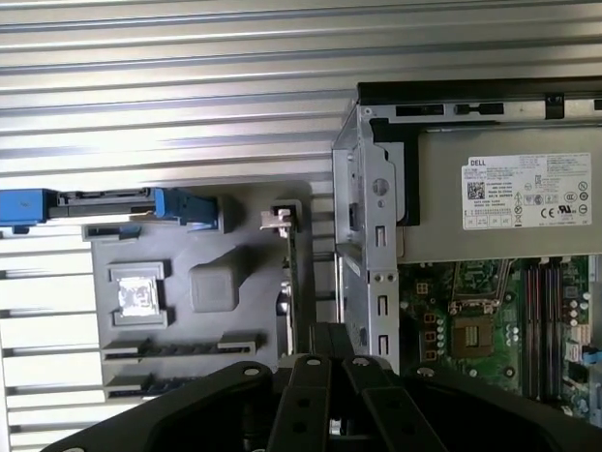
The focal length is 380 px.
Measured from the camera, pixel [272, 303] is 0.373 m away.
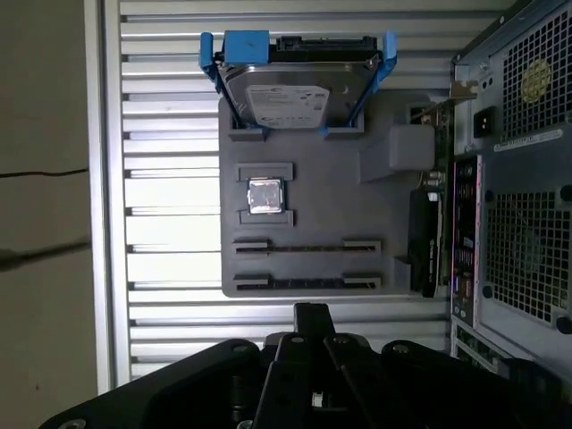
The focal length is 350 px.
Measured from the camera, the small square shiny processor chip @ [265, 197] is 0.348 m away.
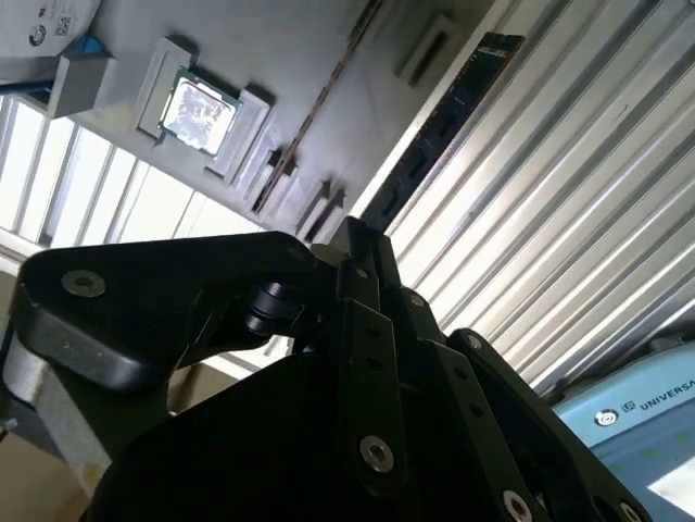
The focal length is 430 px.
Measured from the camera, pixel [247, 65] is 0.236 m away.
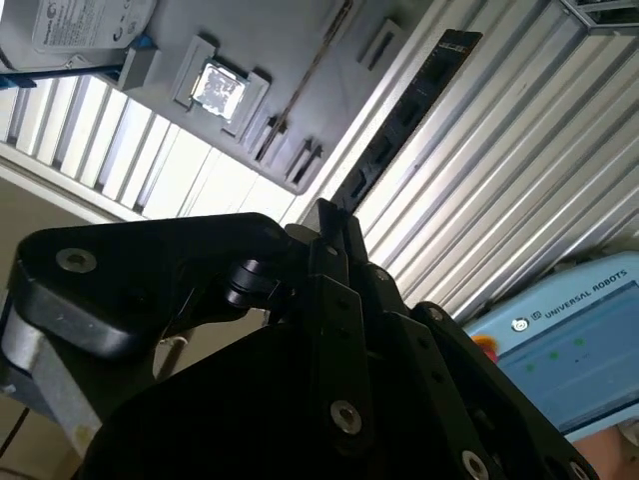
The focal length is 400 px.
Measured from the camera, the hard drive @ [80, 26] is 0.220 m away.
